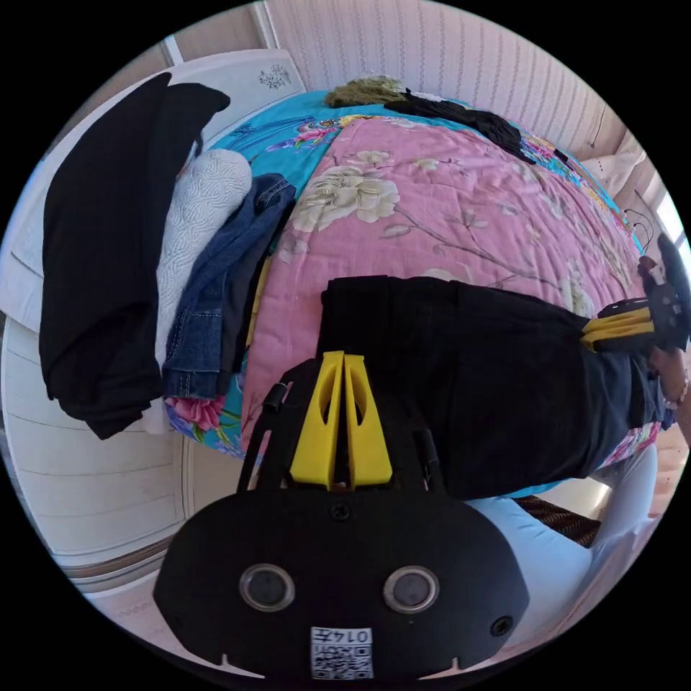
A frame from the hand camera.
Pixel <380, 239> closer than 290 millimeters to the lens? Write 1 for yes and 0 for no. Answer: 1
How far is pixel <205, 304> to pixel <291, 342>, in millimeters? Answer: 105
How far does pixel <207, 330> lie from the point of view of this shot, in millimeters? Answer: 183
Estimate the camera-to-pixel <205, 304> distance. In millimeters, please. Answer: 183
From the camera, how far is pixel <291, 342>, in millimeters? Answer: 205
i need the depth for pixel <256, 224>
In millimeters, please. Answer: 200
